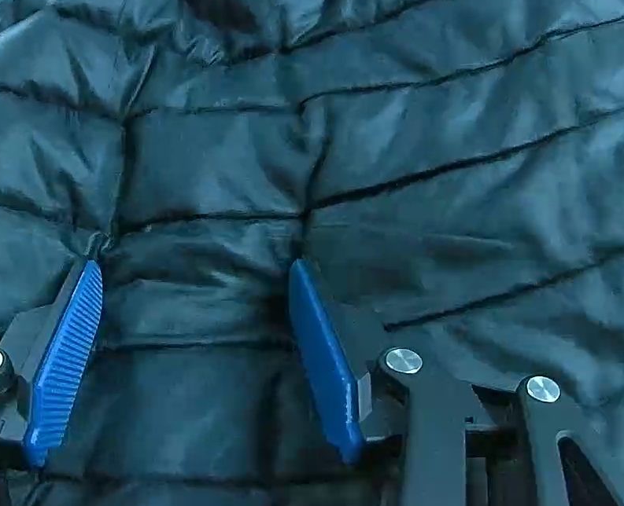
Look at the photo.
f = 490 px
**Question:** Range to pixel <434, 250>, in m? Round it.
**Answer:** 0.14 metres

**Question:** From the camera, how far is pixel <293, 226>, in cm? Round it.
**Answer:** 15 centimetres

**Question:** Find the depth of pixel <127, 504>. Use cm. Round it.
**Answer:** 11 centimetres

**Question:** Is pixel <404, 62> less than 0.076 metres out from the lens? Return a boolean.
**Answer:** False

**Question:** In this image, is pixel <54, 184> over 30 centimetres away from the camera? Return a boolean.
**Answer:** False

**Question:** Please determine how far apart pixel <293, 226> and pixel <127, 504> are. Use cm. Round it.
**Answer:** 9 centimetres

